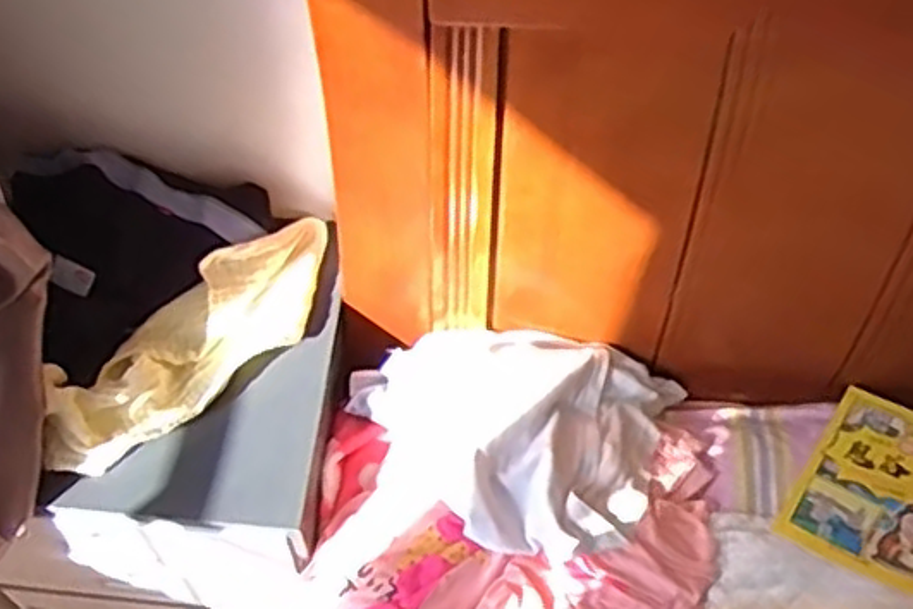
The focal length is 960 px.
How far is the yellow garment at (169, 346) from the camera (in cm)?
101.7
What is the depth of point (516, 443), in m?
0.952
